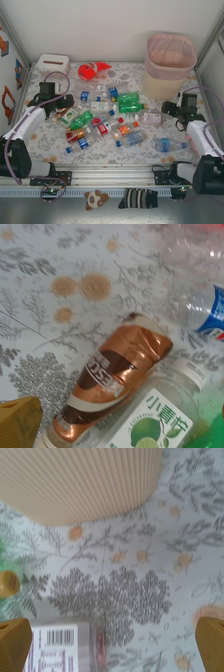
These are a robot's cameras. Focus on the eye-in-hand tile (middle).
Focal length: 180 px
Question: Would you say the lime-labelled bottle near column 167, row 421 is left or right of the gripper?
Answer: right

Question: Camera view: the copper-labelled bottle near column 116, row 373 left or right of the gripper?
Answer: left

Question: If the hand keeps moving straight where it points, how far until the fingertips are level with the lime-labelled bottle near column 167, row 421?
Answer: 5.3 cm

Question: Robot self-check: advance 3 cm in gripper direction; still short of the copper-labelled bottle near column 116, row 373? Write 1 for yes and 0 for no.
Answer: 1

